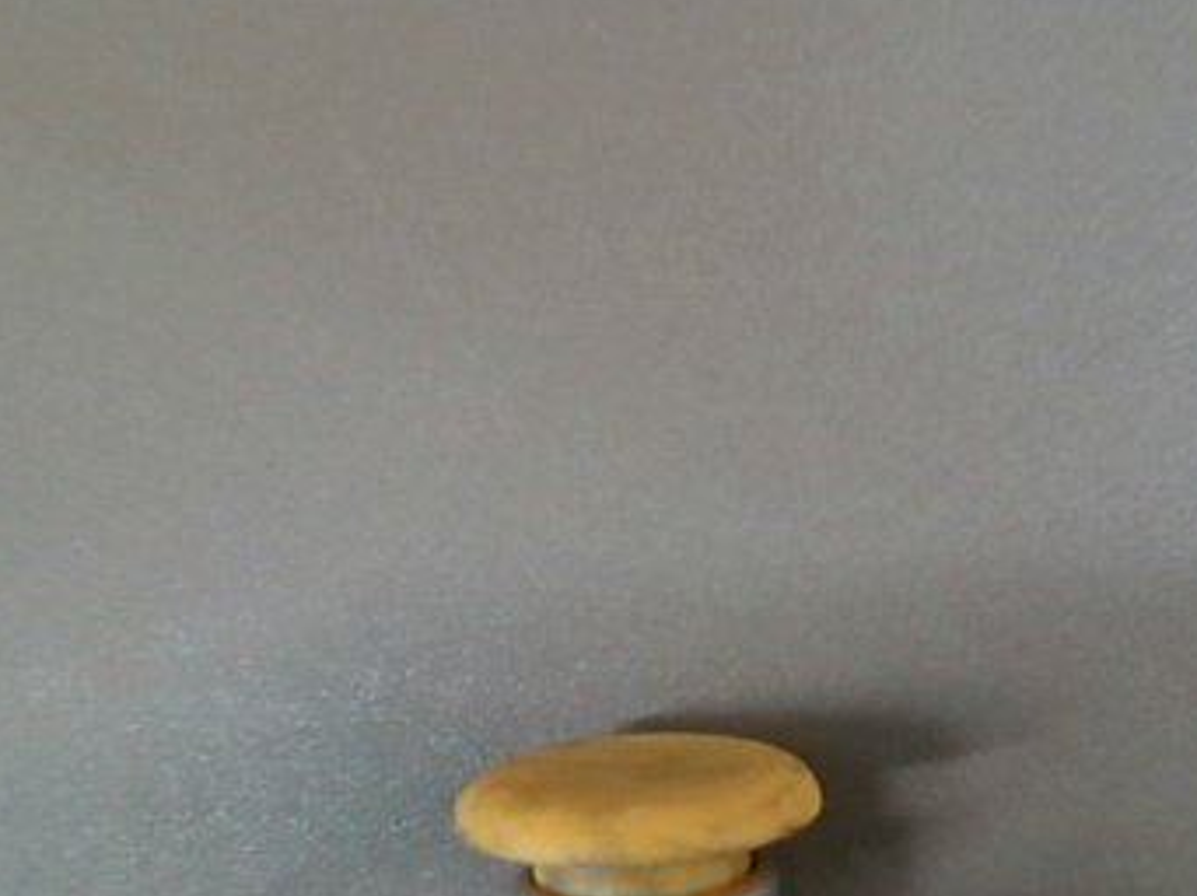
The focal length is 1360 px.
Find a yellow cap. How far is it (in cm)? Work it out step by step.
Pixel: (628, 817)
Edge pixels: (456, 817), (813, 817)
Apparent size = 813 − 456 = 357 px
True size ≈ 3.8 cm
Depth = focal length × true size ÷ apparent size = 1360 × 3.8 ÷ 357 = 14.5 cm
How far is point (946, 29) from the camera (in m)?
0.152
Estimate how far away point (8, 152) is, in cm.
18.4
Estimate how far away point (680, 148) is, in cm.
16.0
